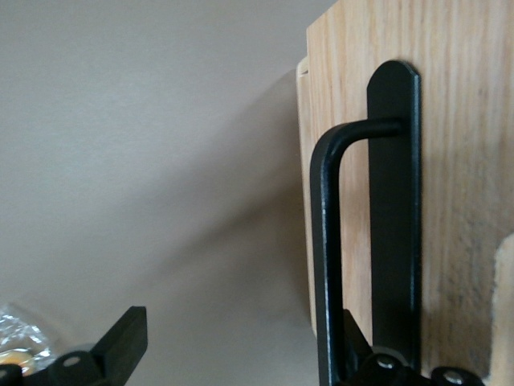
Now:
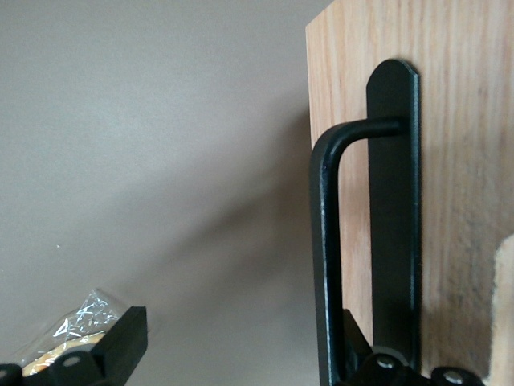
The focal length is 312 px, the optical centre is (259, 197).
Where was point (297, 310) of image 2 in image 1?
[231, 325]
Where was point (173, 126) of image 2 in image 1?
[88, 135]
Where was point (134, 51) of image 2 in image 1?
[41, 56]
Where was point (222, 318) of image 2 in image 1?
[149, 334]
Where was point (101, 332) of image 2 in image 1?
[14, 349]
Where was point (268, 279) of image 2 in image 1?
[198, 294]
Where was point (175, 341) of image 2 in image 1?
hidden
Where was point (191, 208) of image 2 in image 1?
[111, 220]
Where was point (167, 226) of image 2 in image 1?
[85, 239]
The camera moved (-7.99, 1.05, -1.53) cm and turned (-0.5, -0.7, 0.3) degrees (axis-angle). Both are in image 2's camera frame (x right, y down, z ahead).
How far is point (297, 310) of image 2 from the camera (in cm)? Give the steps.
Match in image 1: (231, 325)
Lens distortion: small
Without the rotation = (231, 325) rotated by (0.5, 0.7, -0.3) degrees = (236, 322)
Parallax in x = 236 - 297 = -61 px
Pixels from centre = 236 - 259 = -23 px
Depth = (focal length * move right - pixels from centre * move ahead) / parallax = (312 * (-7.99) - (-23) * (-1.53)) / (-61) = (-2492.88 - 35.19) / (-61) = -2528.07 / (-61) = 41.4 cm
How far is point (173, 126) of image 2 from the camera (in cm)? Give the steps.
Match in image 1: (88, 135)
Lens distortion: small
Without the rotation = (88, 135) rotated by (0.5, 0.7, -0.3) degrees = (92, 133)
Parallax in x = 92 - 173 = -81 px
Pixels from centre = 92 - 259 = -167 px
Depth = (focal length * move right - pixels from centre * move ahead) / parallax = (312 * (-7.99) - (-167) * (-1.53)) / (-81) = (-2492.88 - 255.51) / (-81) = -2748.39 / (-81) = 33.9 cm
